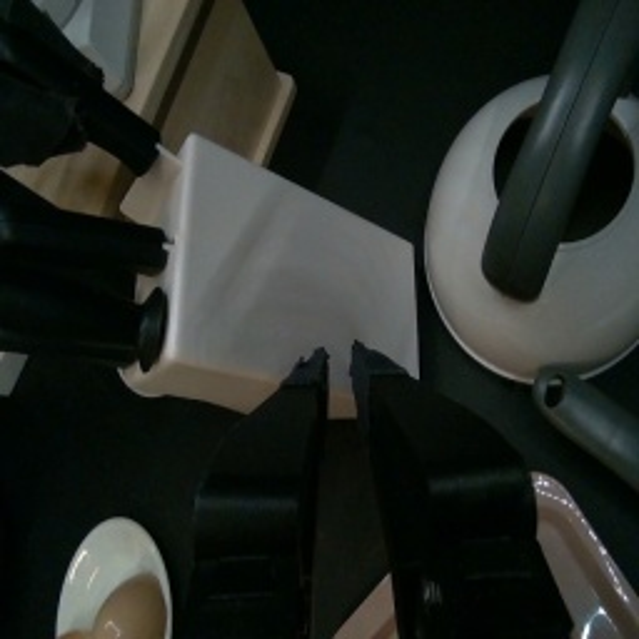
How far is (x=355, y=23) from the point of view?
12.29 inches

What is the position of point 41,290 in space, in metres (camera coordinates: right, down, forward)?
(-0.090, -0.006, 0.125)

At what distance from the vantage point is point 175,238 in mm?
148

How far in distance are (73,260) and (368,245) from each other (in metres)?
0.132

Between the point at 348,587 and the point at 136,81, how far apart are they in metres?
0.244

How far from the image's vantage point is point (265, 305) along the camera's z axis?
0.538 feet

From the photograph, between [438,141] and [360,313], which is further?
[438,141]

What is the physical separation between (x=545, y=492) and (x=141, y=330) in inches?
7.71

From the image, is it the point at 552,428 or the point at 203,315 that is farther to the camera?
the point at 552,428

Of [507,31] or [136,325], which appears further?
[507,31]

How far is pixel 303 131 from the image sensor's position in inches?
12.06

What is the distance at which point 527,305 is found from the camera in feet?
0.579

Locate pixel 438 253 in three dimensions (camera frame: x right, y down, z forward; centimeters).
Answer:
(6.3, -2.6, 21.1)

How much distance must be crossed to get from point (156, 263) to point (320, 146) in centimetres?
18.0

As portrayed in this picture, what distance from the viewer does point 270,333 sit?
0.163 m

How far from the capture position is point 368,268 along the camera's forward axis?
204 millimetres

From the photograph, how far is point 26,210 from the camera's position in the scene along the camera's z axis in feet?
0.408

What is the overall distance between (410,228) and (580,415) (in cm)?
12.6

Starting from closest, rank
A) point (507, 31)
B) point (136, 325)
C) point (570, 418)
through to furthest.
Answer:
1. point (136, 325)
2. point (570, 418)
3. point (507, 31)

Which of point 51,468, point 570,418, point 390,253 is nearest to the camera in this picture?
point 570,418

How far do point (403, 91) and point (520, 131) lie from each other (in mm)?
118

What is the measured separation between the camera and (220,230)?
157 mm

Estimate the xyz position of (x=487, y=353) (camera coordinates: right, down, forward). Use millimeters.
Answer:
(87, 14, 205)
